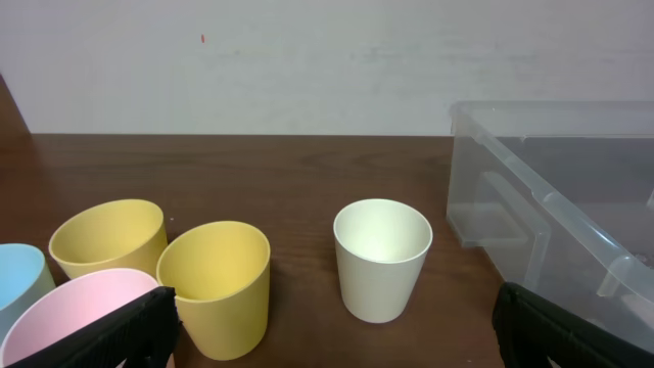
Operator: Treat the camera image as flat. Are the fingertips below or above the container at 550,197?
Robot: below
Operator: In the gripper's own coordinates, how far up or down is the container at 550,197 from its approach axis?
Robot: 2.7 cm down
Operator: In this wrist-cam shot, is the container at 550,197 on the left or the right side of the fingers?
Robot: right
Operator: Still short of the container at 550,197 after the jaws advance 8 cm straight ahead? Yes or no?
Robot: yes
